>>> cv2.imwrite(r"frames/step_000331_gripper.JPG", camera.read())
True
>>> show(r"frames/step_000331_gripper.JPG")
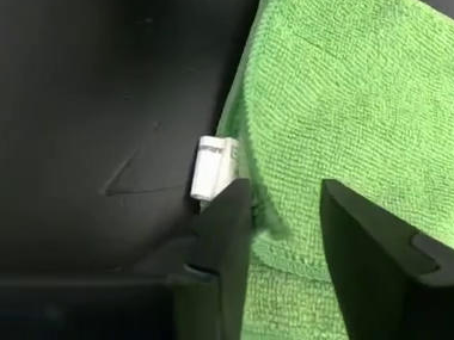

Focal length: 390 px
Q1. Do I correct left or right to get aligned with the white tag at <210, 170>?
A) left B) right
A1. A

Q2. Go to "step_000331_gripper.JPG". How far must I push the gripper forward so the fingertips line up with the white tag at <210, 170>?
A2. 17 mm

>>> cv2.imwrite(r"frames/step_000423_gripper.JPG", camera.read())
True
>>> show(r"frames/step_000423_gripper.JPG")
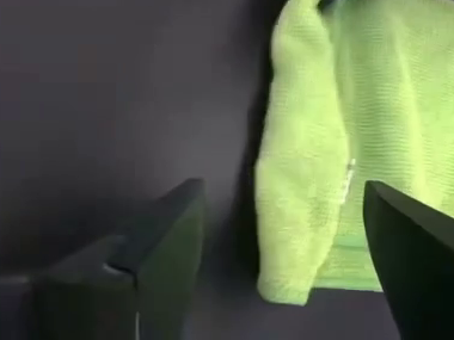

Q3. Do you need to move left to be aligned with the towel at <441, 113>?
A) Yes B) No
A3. B

